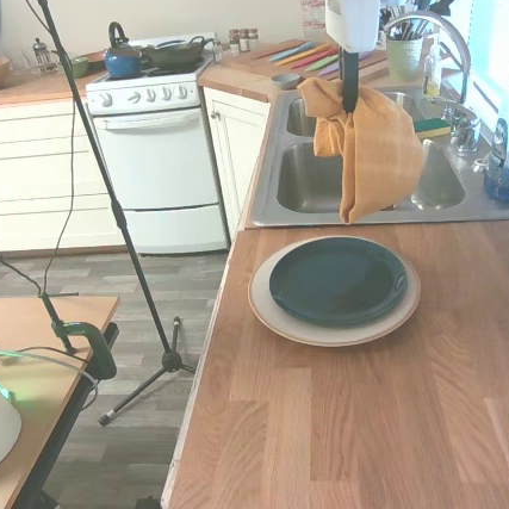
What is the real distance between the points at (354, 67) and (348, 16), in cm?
11.2
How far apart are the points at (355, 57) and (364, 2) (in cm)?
10.6
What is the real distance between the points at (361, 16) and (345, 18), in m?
0.020
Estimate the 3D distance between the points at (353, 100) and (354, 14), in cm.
15.4
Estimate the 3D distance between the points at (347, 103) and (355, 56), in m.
0.069
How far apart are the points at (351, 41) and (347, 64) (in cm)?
9.2
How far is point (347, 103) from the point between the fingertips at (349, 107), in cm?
1.5
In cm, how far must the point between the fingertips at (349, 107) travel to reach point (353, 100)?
1.7
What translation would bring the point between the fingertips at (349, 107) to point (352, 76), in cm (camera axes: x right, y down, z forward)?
-0.3, -3.5, -3.9
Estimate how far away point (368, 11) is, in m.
0.544
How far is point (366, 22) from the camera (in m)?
0.548
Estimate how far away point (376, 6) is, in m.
0.543
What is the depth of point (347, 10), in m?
0.544
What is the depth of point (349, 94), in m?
0.677
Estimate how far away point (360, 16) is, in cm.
54.6
